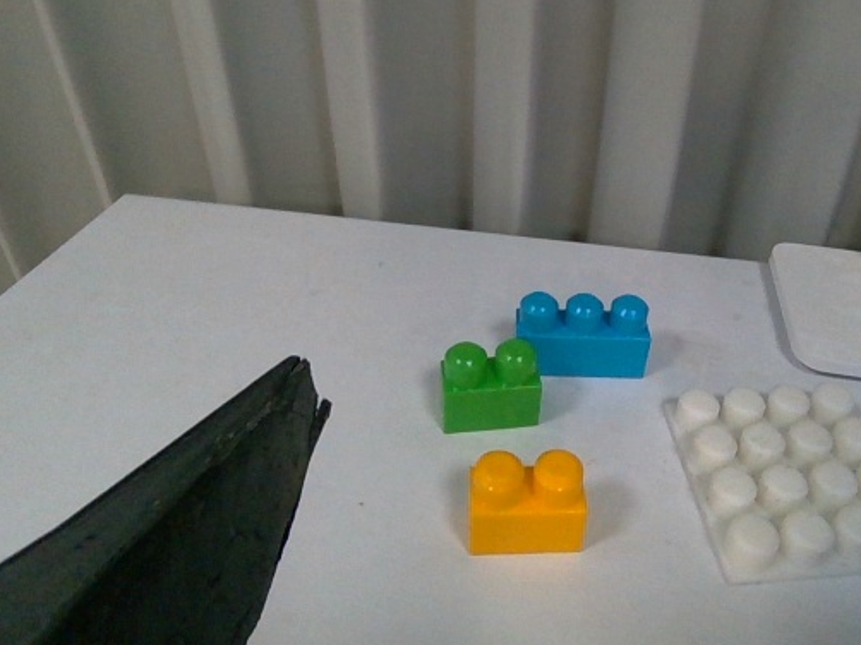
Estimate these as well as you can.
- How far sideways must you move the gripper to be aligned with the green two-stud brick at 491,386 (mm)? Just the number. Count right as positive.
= -32
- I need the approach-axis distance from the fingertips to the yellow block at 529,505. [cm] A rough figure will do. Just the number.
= 17
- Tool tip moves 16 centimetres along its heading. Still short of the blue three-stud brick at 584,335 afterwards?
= Yes
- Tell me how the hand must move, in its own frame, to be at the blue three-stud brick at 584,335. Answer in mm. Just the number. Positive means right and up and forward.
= 32, -226, 315
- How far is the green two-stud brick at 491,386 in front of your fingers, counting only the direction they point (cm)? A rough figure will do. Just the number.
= 26
